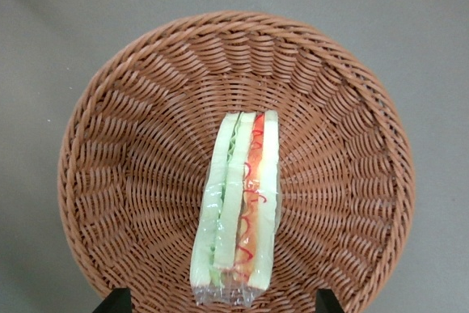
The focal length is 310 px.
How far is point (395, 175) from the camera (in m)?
0.247
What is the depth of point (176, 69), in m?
0.260
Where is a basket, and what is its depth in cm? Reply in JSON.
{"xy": [125, 164], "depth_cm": 29.5}
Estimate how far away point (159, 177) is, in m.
0.293
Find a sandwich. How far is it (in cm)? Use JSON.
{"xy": [235, 210], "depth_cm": 20.8}
